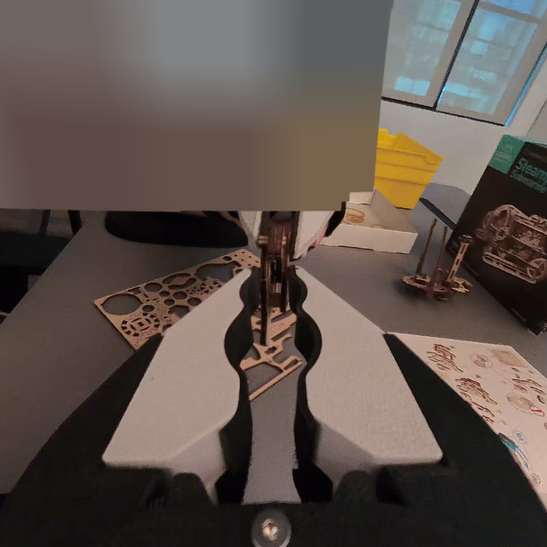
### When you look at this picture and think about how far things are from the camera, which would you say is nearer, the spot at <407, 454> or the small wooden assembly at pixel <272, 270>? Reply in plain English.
In the depth comparison of the spot at <407, 454> and the small wooden assembly at pixel <272, 270>, the closer one is the spot at <407, 454>.

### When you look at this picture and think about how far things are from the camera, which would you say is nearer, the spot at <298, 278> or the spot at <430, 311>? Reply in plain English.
In the depth comparison of the spot at <298, 278> and the spot at <430, 311>, the closer one is the spot at <298, 278>.

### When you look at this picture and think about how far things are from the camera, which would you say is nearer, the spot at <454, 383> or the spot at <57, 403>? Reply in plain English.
In the depth comparison of the spot at <454, 383> and the spot at <57, 403>, the closer one is the spot at <57, 403>.

